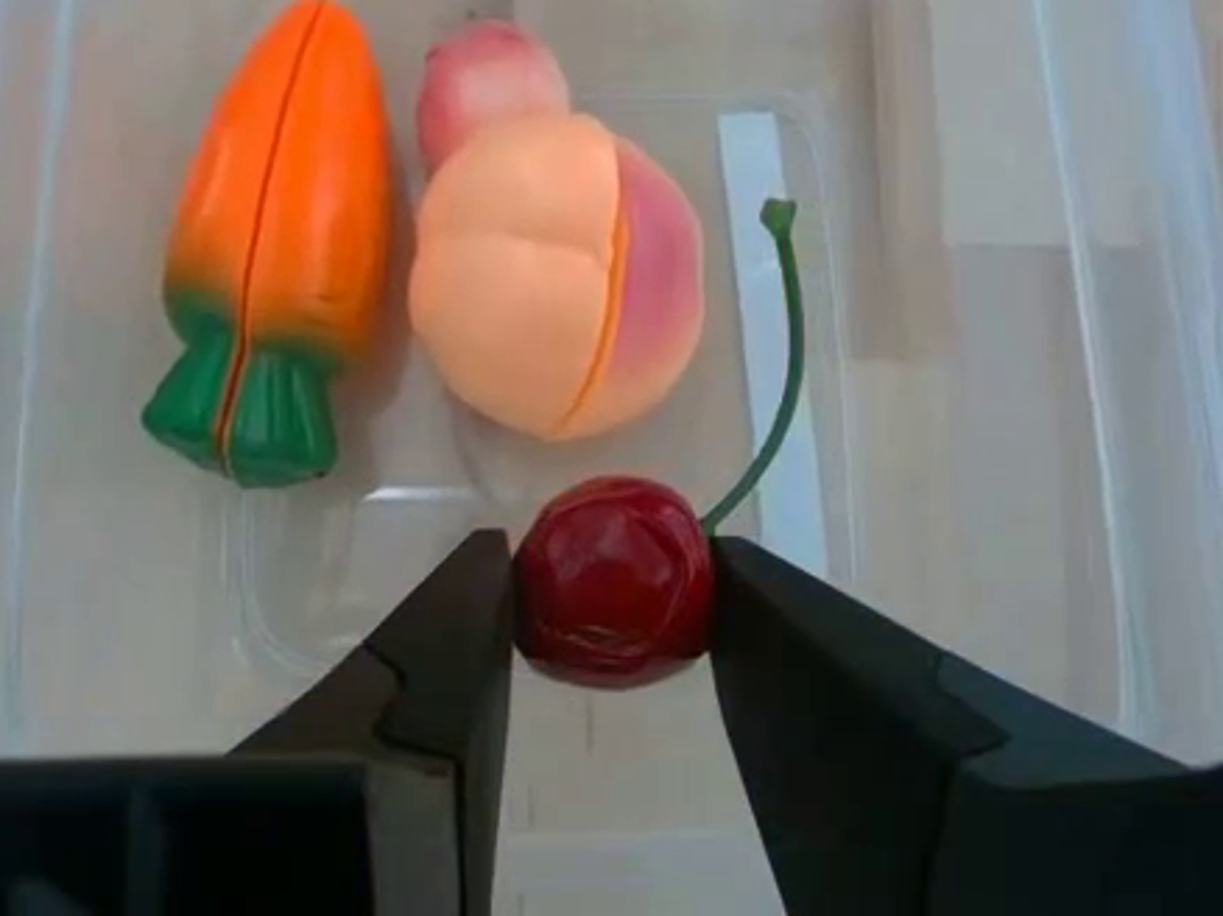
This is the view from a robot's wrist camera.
1. If the tupperware were shoved to the left across the picture, would it head toward the edge or the middle? Answer in JSON.
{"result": "the middle"}
2. Which direction, left or right from the camera's perspective, does the tupperware travel if someone pushes it directly toward the orange carrot? Answer in JSON.
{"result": "left"}
3. If someone looked at this image through the back of the sheet, on which side of the pale apple would they see the orange carrot, left or right? Answer in JSON.
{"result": "right"}
4. If this photo were flipped upside down, would the orange carrot appear below the tupperware? Answer in JSON.
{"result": "yes"}
